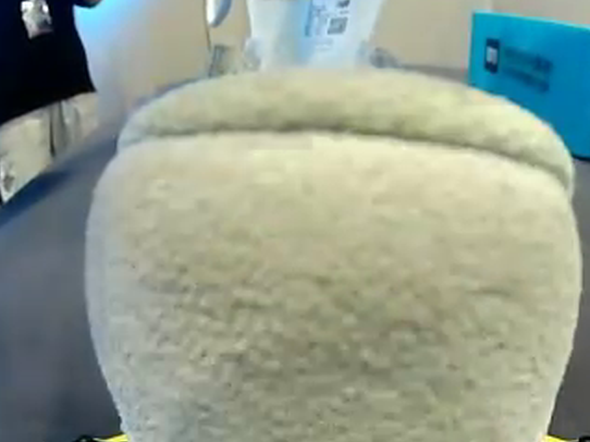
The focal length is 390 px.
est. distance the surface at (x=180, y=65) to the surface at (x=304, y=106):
208.8cm.
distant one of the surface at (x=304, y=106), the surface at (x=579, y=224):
The surface at (x=579, y=224).
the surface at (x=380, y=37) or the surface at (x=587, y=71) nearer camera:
The surface at (x=587, y=71).
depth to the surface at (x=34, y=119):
91.3cm.
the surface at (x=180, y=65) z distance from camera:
187.0cm.
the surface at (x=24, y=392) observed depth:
14.5cm.
